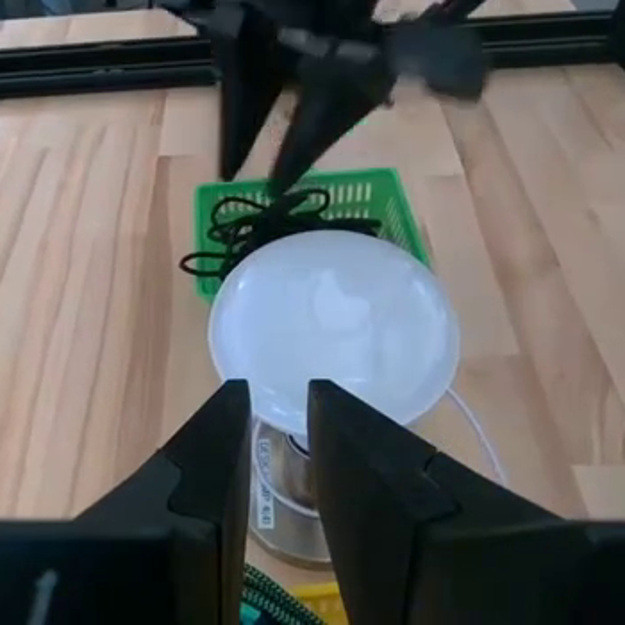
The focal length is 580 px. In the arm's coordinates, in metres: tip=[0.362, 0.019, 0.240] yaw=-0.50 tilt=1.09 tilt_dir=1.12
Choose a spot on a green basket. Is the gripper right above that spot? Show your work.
Green basket: at (365, 190)
Spot straight below the gripper: below the picture
Error right in the picture: about 0.079 m
Error up in the picture: about 0.309 m
Picture right, in the arm's axes = (cos(yaw), sin(yaw)) = (cos(-0.50), sin(-0.50)) = (0.878, -0.479)
Picture up, in the arm's axes = (-sin(yaw), cos(yaw)) = (0.479, 0.878)
Move = error right * picture right + error up * picture up = 0.079 * (0.878, -0.479) + 0.309 * (0.479, 0.878) = (0.217, 0.233) m
Goal = tip + move = (0.362, 0.019) + (0.217, 0.233) = (0.579, 0.252) m
Distance to move = sqrt(0.217^2 + 0.233^2) = 0.318 m
Lined up (within 0.02 m)? 0.318 >= 0.02, so no
